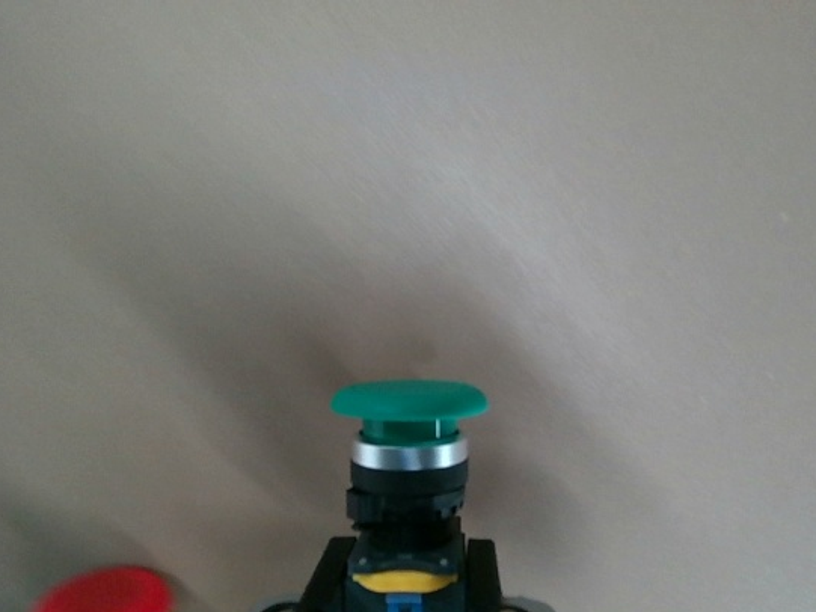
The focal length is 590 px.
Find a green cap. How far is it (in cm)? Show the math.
Pixel: (409, 398)
Endpoints: (338, 413), (480, 413)
Size in the image = 480 - 338 = 142 px
True size ≈ 3.5 cm
Distance from the camera = focal length · true size / size in the image = 590 · 3.5 / 142 = 14.5 cm
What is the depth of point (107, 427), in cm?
19.3
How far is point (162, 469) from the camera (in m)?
0.195
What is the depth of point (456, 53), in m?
0.179
